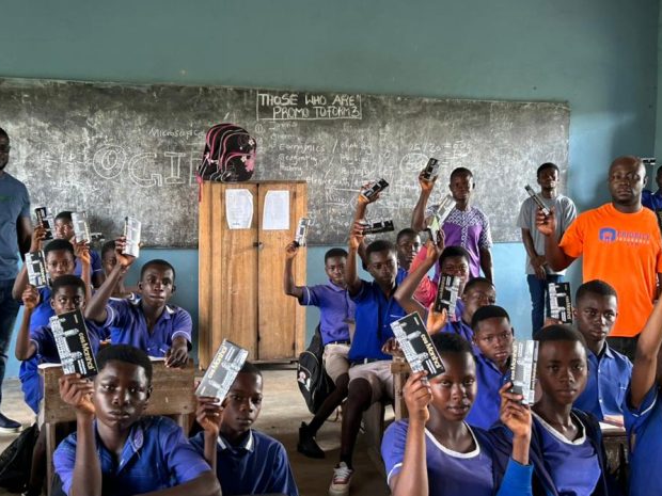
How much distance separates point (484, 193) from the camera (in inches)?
267

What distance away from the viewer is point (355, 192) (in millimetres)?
6398

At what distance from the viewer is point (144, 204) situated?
589 cm

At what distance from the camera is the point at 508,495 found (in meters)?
1.80

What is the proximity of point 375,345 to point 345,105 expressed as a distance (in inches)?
114

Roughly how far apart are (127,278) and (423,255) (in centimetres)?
301

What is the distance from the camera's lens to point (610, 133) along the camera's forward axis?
719cm

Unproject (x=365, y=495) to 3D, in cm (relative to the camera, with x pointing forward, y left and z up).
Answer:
(358, -15, -109)

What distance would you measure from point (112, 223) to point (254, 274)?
1.07m

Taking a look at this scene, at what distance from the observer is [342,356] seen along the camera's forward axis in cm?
411

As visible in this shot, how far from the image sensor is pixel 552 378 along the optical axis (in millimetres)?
2099

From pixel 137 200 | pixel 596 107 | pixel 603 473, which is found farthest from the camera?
pixel 596 107

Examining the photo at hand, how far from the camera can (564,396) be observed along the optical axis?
208cm

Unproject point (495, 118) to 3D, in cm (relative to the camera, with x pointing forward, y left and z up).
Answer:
(676, -137, 108)

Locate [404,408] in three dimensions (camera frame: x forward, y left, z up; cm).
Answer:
(330, -30, -65)

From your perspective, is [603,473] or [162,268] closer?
[603,473]

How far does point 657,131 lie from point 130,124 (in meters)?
4.59

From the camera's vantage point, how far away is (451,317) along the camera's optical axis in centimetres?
298

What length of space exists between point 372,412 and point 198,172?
2.60 meters

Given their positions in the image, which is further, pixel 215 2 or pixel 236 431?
pixel 215 2

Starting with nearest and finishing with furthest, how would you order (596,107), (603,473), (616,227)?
(603,473) < (616,227) < (596,107)

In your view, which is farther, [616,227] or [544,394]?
[616,227]

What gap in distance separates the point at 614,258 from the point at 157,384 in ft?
6.40
